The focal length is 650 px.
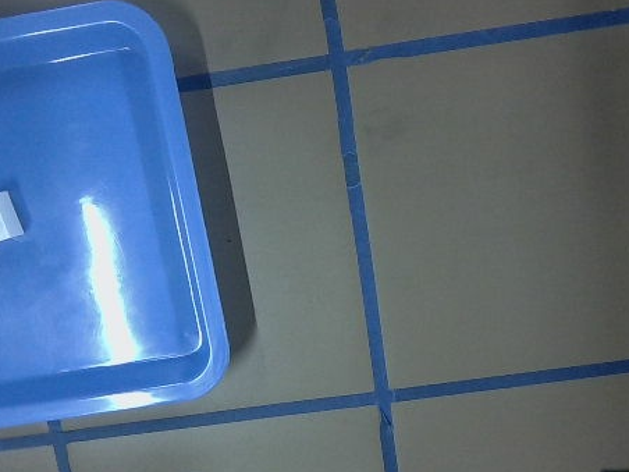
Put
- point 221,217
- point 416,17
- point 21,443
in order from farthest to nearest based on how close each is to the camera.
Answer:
point 21,443 > point 221,217 > point 416,17

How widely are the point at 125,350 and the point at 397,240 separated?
21.1 cm

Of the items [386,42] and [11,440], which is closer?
[386,42]

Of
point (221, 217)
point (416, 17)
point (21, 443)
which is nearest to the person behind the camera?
point (416, 17)

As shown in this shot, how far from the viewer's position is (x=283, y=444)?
478 millimetres

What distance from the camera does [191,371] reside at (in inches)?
17.80

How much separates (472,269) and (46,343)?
0.31 meters

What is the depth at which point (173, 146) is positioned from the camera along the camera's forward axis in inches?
16.58

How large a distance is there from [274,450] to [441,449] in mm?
124

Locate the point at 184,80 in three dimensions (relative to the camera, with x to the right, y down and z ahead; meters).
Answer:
(-0.087, -0.104, 0.443)

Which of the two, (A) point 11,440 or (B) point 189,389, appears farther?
(A) point 11,440

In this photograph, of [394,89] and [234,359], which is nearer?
[394,89]

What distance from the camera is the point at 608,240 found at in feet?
1.43

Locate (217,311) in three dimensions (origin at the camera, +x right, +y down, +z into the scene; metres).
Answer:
(-0.064, 0.050, 0.432)

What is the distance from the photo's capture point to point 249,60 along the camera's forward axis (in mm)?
438

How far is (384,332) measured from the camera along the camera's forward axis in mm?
459

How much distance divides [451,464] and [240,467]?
0.517 feet

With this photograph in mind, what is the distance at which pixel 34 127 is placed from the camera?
45.5 centimetres

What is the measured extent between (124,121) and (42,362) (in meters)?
0.19

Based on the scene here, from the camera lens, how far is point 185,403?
0.48m

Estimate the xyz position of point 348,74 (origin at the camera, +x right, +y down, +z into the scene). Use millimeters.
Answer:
(23, -107, 434)

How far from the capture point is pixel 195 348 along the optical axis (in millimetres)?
469

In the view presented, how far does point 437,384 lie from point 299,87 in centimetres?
23.1
